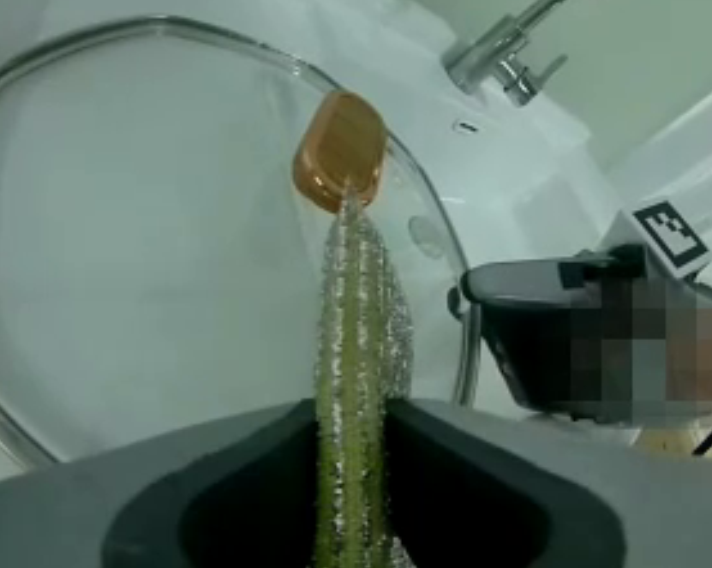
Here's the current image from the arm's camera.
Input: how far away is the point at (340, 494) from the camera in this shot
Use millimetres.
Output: 89
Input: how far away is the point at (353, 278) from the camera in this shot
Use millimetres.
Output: 110
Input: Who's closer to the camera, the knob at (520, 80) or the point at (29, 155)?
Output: point at (29, 155)
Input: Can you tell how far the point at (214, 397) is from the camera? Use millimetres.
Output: 138
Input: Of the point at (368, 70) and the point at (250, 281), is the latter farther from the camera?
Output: No.
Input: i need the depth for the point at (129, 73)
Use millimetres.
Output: 169
